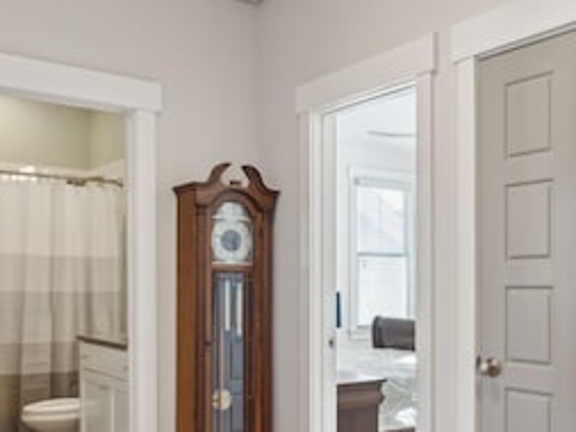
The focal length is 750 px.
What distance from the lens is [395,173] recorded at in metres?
7.04

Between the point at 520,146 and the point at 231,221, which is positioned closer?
the point at 520,146

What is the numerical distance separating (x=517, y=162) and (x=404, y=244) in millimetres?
4666

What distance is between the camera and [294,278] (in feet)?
12.0

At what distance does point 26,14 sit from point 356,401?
2.37 metres

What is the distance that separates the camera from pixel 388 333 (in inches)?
246

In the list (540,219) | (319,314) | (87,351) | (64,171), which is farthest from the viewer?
(64,171)

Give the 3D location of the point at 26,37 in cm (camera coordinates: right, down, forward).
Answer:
(-108, -75, 355)

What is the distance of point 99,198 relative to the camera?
225 inches

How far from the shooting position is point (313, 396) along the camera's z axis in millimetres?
3505

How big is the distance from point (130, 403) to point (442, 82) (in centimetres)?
210

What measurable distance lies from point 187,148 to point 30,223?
6.80 feet

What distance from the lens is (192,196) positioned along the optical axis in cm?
365

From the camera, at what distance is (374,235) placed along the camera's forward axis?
6923 mm

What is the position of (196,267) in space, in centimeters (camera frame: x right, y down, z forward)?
(-41, 25, 364)

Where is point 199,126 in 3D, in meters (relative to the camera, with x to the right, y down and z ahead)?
(-0.41, -0.44, 3.94)

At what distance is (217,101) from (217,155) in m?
0.28

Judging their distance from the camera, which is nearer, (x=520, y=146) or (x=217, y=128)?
(x=520, y=146)

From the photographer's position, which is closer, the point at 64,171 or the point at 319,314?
the point at 319,314

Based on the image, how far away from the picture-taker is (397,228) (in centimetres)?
707

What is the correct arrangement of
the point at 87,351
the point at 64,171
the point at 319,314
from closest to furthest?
the point at 319,314 < the point at 87,351 < the point at 64,171

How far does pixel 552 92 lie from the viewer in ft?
7.70

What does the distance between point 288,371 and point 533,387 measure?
5.14ft
